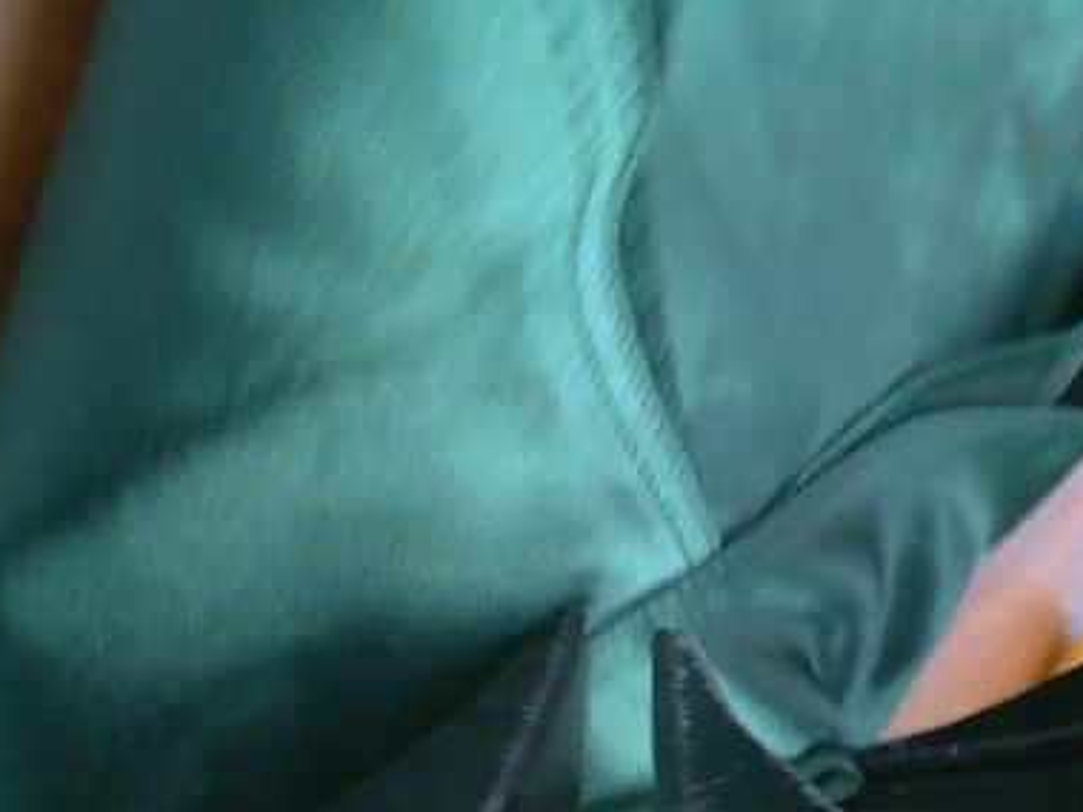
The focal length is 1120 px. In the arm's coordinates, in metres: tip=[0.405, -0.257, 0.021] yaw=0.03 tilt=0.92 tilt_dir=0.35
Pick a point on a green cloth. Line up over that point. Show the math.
Green cloth: pixel (598, 187)
Where the gripper would land: (591, 630)
Gap right in the picture ≈ 0.002 m
Gap up in the picture ≈ 0.062 m
Picture right, in the arm's axes = (cos(yaw), sin(yaw)) = (cos(0.03), sin(0.03)) = (1.000, 0.030)
Picture up, in the arm's axes = (-sin(yaw), cos(yaw)) = (-0.030, 1.000)
Move = gap right × picture right + gap up × picture up = 0.002 × (1.000, 0.030) + 0.062 × (-0.030, 1.000) = (0.000, 0.062) m
Goal = tip + move = (0.405, -0.257) + (0.000, 0.062) = (0.405, -0.195) m
Distance to move = √(0.000² + 0.062²) = 0.062 m
Lined up to begin with (within 0.02 m)? 0.062 ≥ 0.02, so no
